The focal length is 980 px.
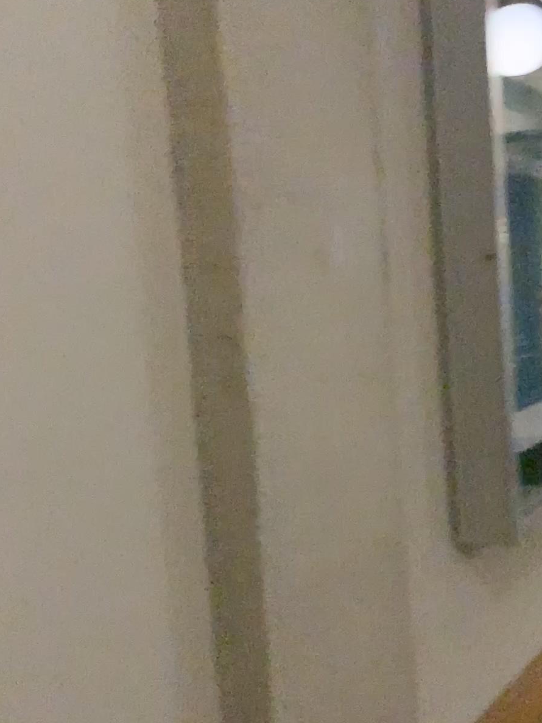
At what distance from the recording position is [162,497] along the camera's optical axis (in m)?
1.58

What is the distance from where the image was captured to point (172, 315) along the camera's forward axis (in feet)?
5.27

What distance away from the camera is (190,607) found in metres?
1.62

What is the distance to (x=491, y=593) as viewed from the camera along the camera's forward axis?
293 centimetres

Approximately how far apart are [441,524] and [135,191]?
142cm

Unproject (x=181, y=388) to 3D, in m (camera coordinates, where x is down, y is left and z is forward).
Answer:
(0.04, 0.15, 1.60)

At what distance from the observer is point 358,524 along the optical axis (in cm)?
195

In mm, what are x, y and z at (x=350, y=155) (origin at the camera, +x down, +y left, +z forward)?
(-408, -157, 1944)

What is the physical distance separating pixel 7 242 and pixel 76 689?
0.64m

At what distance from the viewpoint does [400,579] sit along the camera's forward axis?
7.10 ft

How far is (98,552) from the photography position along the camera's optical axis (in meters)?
1.46

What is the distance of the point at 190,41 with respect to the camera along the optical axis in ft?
5.09

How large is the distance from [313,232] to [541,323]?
1.57m

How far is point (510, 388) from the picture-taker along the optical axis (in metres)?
2.99

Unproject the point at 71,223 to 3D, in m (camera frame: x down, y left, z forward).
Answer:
(-0.20, 0.29, 1.43)

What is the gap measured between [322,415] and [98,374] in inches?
20.3

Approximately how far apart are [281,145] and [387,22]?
79 cm
